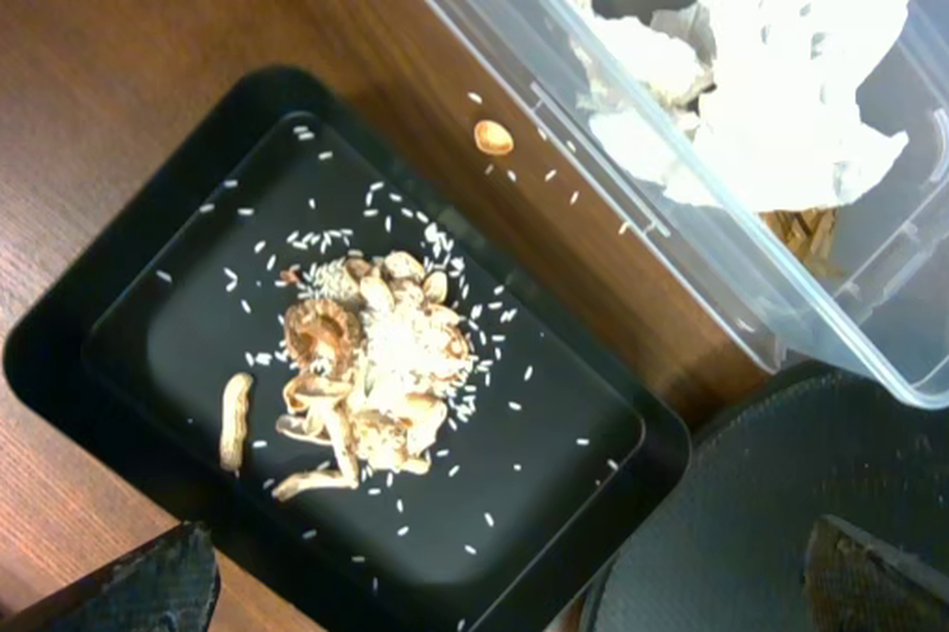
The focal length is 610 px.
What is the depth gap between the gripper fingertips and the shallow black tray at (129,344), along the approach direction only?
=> 19.3 cm.
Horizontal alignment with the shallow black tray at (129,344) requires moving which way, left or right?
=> Left.
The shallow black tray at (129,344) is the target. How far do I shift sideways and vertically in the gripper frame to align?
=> 18.9 cm to the left and 6.0 cm down.
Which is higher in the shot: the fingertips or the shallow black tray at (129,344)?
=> The shallow black tray at (129,344).
